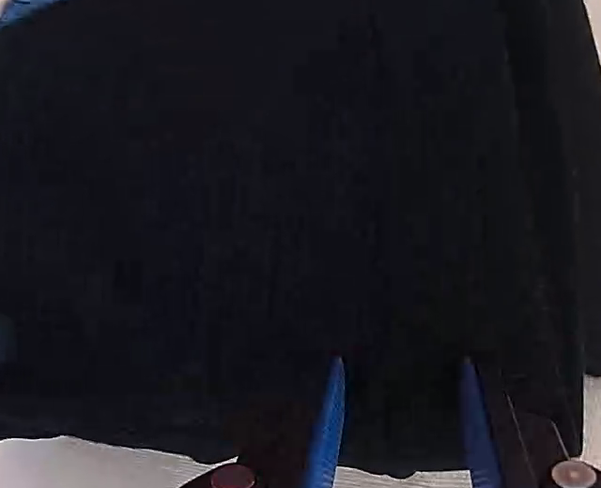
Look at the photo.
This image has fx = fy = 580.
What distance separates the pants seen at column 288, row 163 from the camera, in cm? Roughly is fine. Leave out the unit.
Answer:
14
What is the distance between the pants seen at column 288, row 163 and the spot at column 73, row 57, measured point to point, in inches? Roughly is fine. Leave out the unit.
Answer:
4
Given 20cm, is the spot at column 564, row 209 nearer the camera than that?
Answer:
yep
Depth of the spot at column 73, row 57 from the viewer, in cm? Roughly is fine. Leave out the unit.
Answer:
19
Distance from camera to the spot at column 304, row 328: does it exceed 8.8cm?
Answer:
yep
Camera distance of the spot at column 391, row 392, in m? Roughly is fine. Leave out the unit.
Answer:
0.12
